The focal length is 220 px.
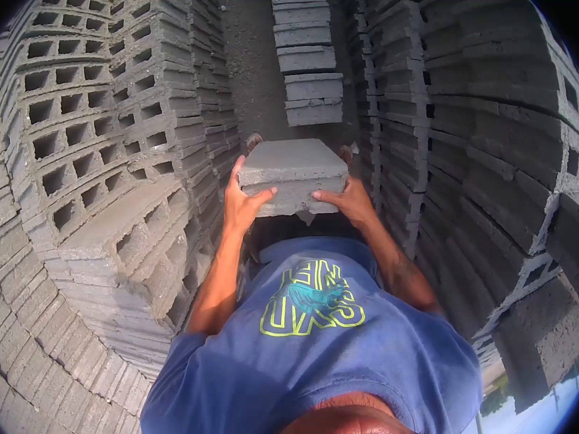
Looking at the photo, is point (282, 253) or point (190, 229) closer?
point (282, 253)

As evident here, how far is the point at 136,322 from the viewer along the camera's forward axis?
0.38m

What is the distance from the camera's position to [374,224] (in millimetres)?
394

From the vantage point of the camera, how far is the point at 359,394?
12.5cm

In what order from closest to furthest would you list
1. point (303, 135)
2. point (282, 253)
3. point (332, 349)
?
point (332, 349), point (282, 253), point (303, 135)

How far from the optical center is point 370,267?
51.6cm

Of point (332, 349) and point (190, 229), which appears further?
point (190, 229)

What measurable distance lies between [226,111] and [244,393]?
1.13 m

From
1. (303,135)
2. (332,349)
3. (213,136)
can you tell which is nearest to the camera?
(332,349)

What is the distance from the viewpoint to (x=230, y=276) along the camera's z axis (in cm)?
39.1

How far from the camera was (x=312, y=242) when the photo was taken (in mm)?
570

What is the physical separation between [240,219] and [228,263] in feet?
0.27

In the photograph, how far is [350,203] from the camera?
0.40 meters

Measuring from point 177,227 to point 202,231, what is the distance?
13.9cm

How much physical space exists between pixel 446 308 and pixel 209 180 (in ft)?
2.79

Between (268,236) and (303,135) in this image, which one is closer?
(268,236)

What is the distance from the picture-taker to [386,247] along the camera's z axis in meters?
0.38

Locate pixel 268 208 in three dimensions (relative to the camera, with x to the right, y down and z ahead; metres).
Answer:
(-0.041, -0.016, 0.425)

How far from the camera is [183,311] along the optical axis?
49.5 cm

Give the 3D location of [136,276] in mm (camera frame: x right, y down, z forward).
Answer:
(-321, 121, 373)

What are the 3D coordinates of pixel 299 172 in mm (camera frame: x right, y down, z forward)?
(19, -80, 392)

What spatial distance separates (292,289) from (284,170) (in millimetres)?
208

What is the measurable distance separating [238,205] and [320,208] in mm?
156
